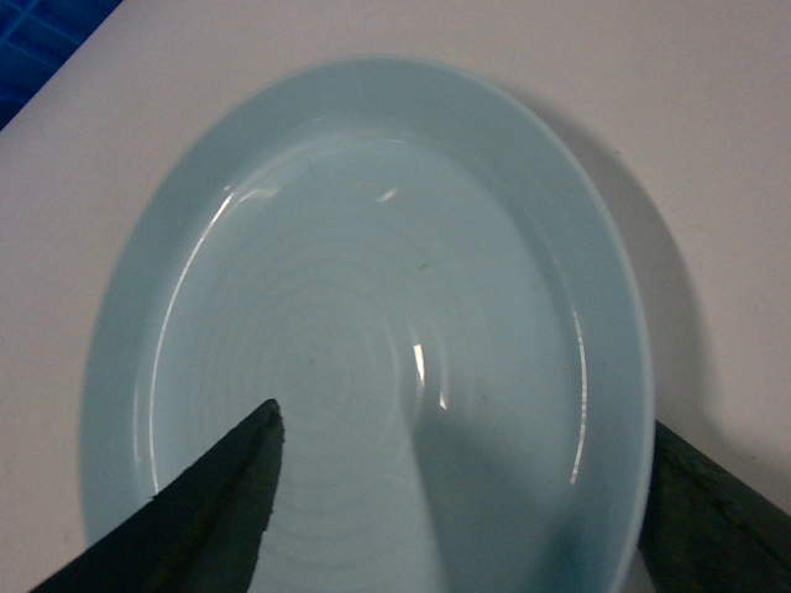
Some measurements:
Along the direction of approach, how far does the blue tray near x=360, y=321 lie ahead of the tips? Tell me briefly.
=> About 4.2 centimeters, forward only.
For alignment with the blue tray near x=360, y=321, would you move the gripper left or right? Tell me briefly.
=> Left!
